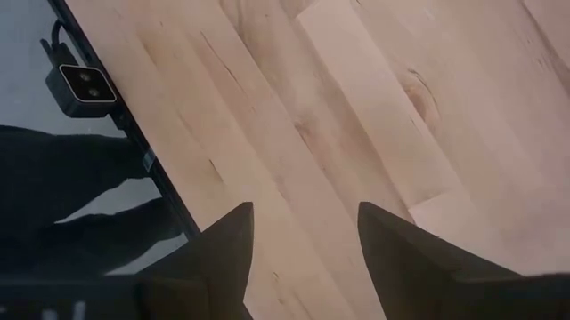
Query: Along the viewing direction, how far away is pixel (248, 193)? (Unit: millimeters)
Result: Around 284 mm.
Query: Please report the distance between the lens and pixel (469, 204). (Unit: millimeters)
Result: It's roughly 224 mm from the lens.
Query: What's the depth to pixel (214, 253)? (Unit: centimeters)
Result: 6.6 cm.
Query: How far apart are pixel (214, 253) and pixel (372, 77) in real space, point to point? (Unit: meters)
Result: About 0.209 m apart.
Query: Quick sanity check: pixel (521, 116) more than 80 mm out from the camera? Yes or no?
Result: Yes
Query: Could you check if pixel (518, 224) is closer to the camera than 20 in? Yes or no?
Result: Yes
